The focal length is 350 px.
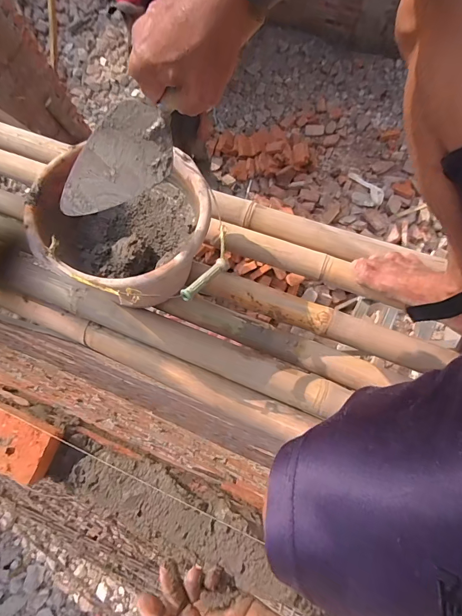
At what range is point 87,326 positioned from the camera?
678 millimetres

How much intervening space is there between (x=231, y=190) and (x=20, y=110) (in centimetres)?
154.9

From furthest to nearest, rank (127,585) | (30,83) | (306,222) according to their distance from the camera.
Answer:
1. (127,585)
2. (30,83)
3. (306,222)

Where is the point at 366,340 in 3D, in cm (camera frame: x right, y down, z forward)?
(24.0, 5.8, 63.3)

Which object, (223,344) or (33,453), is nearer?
(33,453)

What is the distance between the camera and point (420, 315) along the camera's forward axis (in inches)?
17.83

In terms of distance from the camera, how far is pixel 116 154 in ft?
1.383

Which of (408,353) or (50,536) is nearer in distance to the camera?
(408,353)

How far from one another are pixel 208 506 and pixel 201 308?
327 mm

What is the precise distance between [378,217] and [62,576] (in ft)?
10.101

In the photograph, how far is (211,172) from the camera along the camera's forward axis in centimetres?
270.1

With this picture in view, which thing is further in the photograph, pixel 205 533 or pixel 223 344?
pixel 223 344

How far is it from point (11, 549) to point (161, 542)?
2348 millimetres

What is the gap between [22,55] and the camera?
1.486 m

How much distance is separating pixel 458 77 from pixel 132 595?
8.652ft

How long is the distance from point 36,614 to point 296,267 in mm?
2630

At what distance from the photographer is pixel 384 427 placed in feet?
0.735

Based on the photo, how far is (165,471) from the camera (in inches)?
21.23

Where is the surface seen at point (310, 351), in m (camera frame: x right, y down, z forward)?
(0.137, 0.076, 0.619)

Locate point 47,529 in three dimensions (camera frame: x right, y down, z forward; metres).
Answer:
(-1.138, 1.377, 2.134)

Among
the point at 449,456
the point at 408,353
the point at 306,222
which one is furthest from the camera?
the point at 306,222

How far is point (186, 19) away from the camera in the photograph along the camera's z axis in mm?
251

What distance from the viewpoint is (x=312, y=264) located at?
66.7 centimetres
